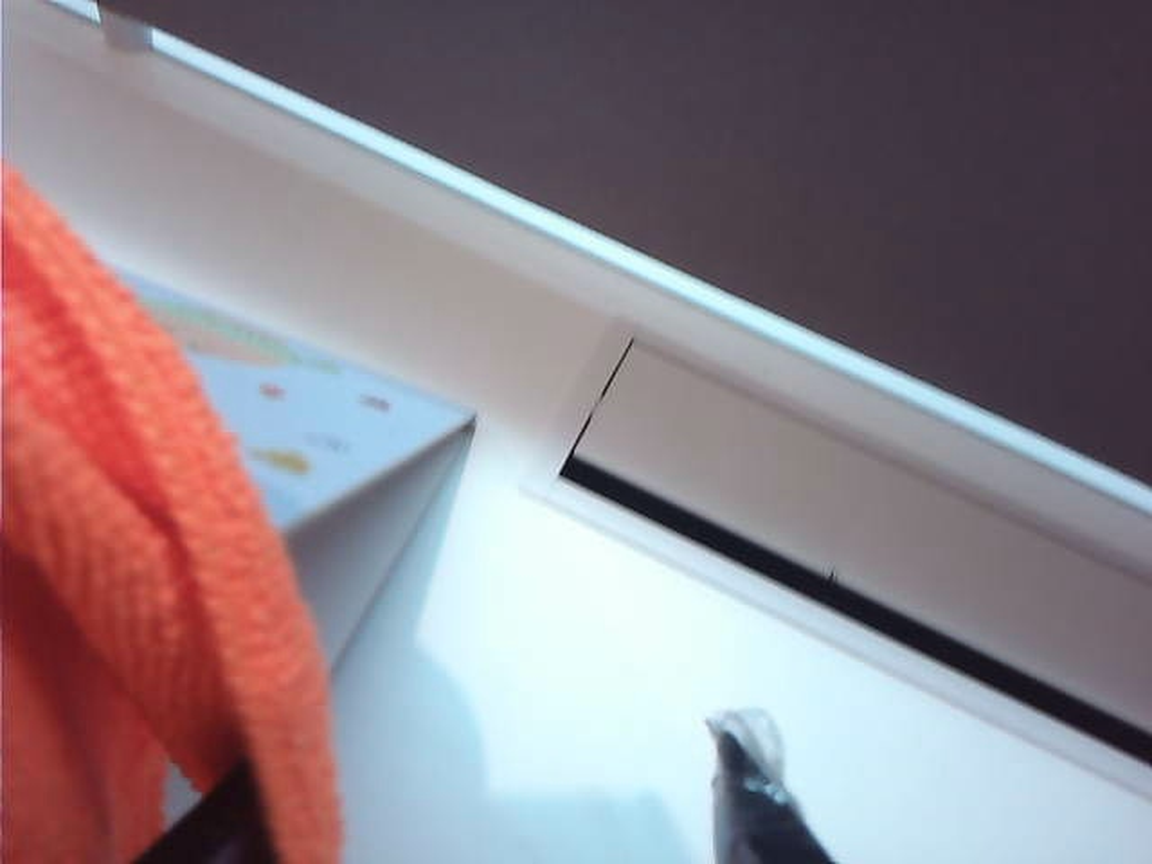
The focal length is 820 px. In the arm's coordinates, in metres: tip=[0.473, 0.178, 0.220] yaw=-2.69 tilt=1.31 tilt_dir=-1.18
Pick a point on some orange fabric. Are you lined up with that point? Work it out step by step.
Orange fabric: at (162, 634)
Going straight down, the gripper lands: below the image
Gap right in the image ≈ -0.038 m
Gap up in the image ≈ 0.004 m
Image right, in the arm's axes = (cos(yaw), sin(yaw)) = (cos(-2.69), sin(-2.69)) = (-0.900, -0.436)
Image up, in the arm's axes = (-sin(yaw), cos(yaw)) = (0.436, -0.900)
Move = gap right × image right + gap up × image up = -0.038 × (-0.900, -0.436) + 0.004 × (0.436, -0.900) = (0.036, 0.013) m
New position = tip + move = (0.473, 0.178) + (0.036, 0.013) = (0.509, 0.191) m
Distance to move = √(0.036² + 0.013²) = 0.038 m
Lined up (within 0.02 m)? 0.038 ≥ 0.02, so no
